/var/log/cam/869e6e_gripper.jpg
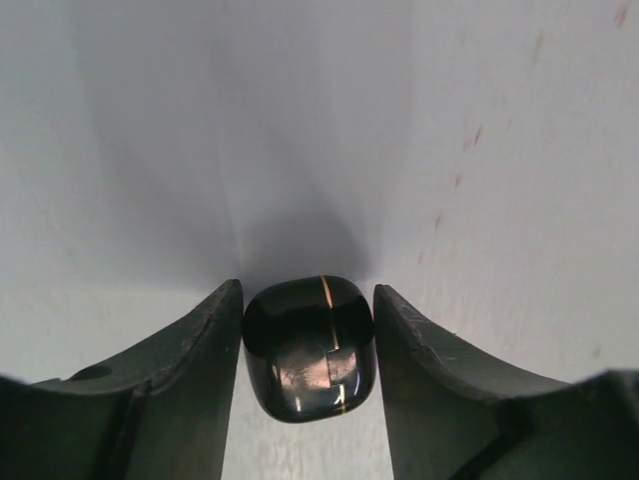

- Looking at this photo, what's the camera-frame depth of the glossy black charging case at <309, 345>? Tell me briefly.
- That's 135 mm.
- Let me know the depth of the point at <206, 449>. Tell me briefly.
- Approximately 102 mm.
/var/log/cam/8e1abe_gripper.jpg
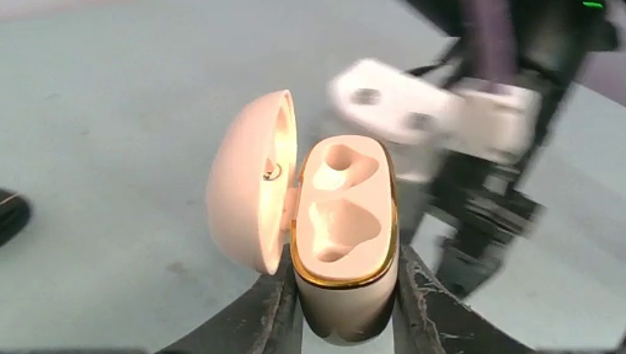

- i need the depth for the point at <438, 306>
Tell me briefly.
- The camera is 97 mm from the point at <438, 306>.
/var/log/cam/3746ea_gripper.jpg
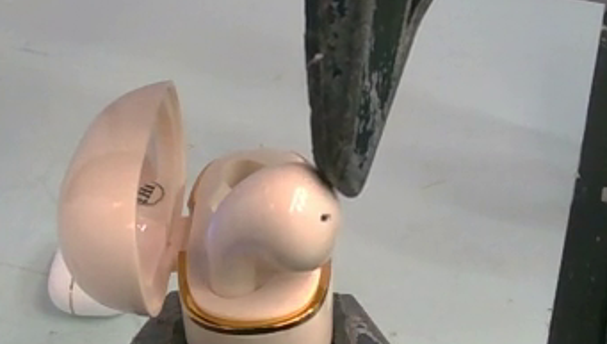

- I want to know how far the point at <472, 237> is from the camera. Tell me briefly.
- The point at <472, 237> sits about 426 mm away.
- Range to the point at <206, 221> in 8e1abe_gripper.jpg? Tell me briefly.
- About 436 mm.
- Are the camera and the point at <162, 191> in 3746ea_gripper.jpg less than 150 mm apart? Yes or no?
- Yes
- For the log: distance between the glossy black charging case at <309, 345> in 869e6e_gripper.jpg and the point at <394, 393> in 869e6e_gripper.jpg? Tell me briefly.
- Approximately 33 mm.
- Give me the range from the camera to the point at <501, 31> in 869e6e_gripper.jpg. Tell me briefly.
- It's 133 mm away.
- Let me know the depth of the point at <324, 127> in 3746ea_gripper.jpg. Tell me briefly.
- Estimated at 97 mm.
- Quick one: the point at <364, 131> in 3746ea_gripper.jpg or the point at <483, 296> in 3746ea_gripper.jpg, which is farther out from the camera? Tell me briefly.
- The point at <483, 296> in 3746ea_gripper.jpg lies farther out.
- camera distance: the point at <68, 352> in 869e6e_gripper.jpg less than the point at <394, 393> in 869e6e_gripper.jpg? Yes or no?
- No
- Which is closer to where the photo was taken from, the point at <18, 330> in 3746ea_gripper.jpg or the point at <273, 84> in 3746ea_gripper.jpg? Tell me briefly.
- Closer: the point at <18, 330> in 3746ea_gripper.jpg
